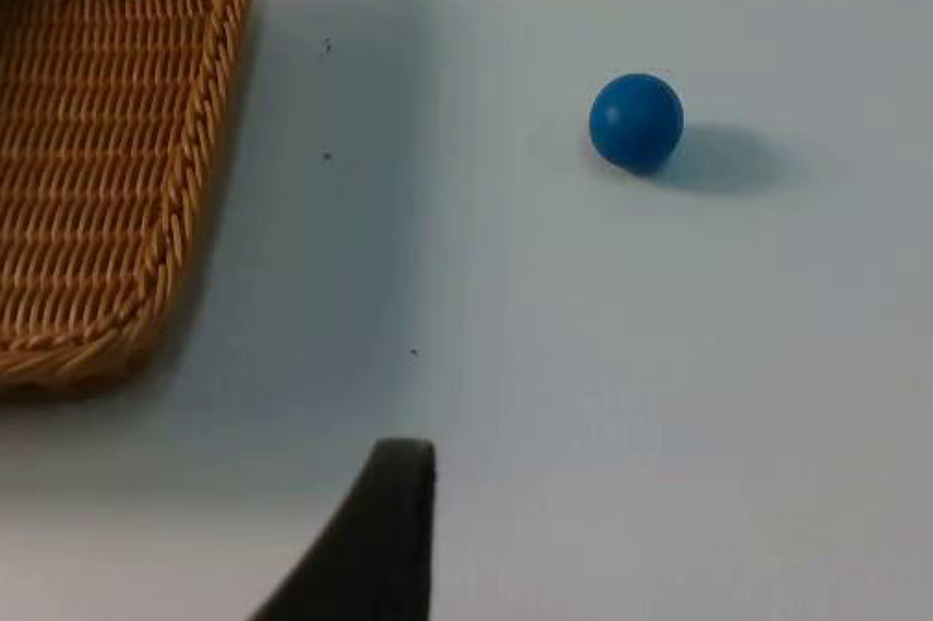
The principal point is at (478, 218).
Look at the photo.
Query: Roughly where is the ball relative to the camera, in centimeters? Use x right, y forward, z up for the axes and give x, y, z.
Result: 6.9, 48.5, 4.1
